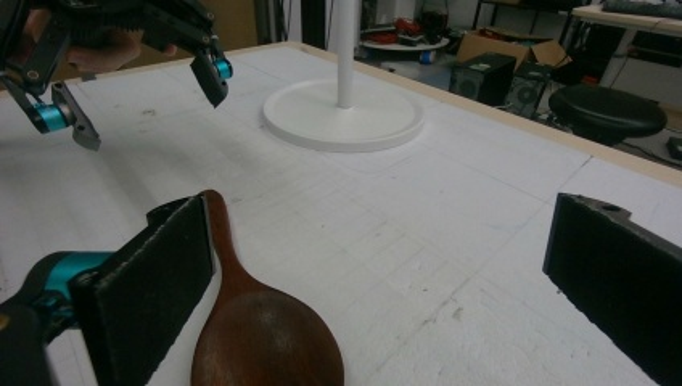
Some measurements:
Prompt: What depth would a depth sensor at the camera report for the spoon at pixel (258, 330) (cm)? Round it. Number only.
Response: 19

Prompt: What depth would a depth sensor at the camera report for the spot at pixel (647, 90) (cm)? Round it. Number only.
Response: 193

Prompt: What depth would a depth sensor at the camera report for the spot at pixel (579, 344) (cm)? Round it. Number only.
Response: 20

Prompt: What depth would a depth sensor at the camera report for the spot at pixel (345, 105) (cm)? Round it. Number only.
Response: 45

Prompt: What depth would a depth sensor at the camera report for the spot at pixel (653, 192) (cm)? Round it. Number only.
Response: 33

Prompt: What depth would a depth sensor at the camera report for the spot at pixel (188, 123) (cm)? Round it. Number only.
Response: 43

Prompt: More than 30 cm between the camera and the spot at pixel (90, 95)? Return a boolean.
Response: True

